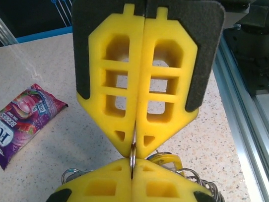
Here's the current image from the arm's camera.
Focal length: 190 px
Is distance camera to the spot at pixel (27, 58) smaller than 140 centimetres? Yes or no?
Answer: Yes.
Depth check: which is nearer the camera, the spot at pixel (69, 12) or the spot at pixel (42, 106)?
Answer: The spot at pixel (42, 106) is in front.
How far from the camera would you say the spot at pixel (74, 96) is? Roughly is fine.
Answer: About 43 centimetres.
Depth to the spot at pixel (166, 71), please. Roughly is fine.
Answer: It's 7 centimetres away.
